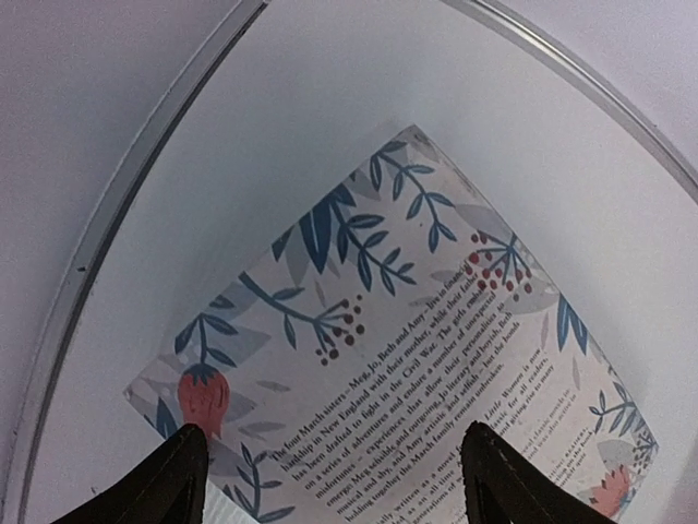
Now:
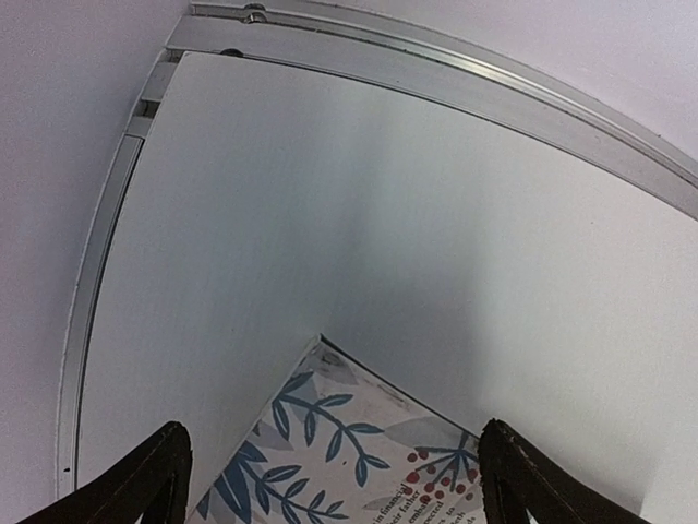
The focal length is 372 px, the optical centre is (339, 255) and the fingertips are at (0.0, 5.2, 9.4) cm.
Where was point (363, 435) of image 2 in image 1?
[438, 204]
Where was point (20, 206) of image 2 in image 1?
out of view
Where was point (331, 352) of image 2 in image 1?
[422, 133]
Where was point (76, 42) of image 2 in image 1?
out of view
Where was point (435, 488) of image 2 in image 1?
[490, 276]
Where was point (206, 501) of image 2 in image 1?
[285, 240]
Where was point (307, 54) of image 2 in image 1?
out of view
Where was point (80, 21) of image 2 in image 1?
out of view
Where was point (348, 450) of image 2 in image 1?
[425, 214]
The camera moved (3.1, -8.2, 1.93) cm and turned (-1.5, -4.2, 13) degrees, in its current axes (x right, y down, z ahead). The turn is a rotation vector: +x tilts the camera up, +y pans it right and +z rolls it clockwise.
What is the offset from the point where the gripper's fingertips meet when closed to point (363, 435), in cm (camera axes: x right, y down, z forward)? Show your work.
In image 1: (438, 204)
Lens distortion: significant, but it mostly cancels in the depth
With the camera's turn undone = (438, 204) rotated by (1.5, 4.2, -13) degrees = (452, 168)
Shift in y = 168 - 435 = -267 px
Pixels from centre = 168 - 255 = -87 px
Depth = (focal length · move down - pixels from centre · move ahead) / shift = (372 · (-8.2) - (-87) · 1.93) / (-267) = (-3050.4 - (-167.91)) / (-267) = -2882.49 / (-267) = 10.8 cm
Right of the camera ≈ 0.7 cm
Down from the camera ≈ 5.7 cm
Offset = (right, down, depth) - fingertips = (0.7, 5.7, 10.8) - (0.0, 5.2, 9.4) = (0.7, 0.5, 1.4) cm
Between the fingers? maybe
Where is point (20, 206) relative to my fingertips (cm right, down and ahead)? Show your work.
In image 1: out of view, so can't triangulate
Depth by eye ≈ 8.9 cm
Right of the camera ≈ -10.4 cm
Down from the camera ≈ -1.6 cm
Offset = (right, down, depth) - fingertips = (-10.4, -1.6, 8.9) - (0.0, 5.2, 9.4) = (-10.4, -6.8, -0.5) cm
Between the fingers? no
